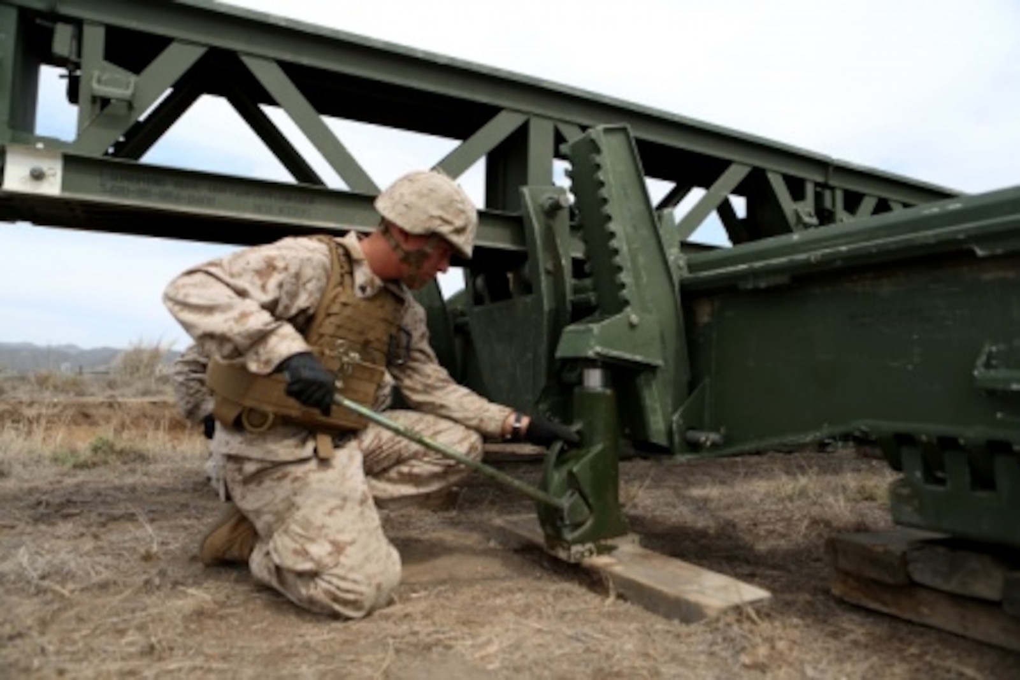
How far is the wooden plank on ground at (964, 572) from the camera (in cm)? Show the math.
Edges: (906, 560), (1003, 580)
Real size ≈ 30.5 cm
Size in the image = sqrt((1003 - 906)^2 + (580 - 560)^2) = 99 px
Focal length ≈ 760 px
Depth = focal length * real size / size in the image = 760 * 30.5 / 99 = 234.1 cm
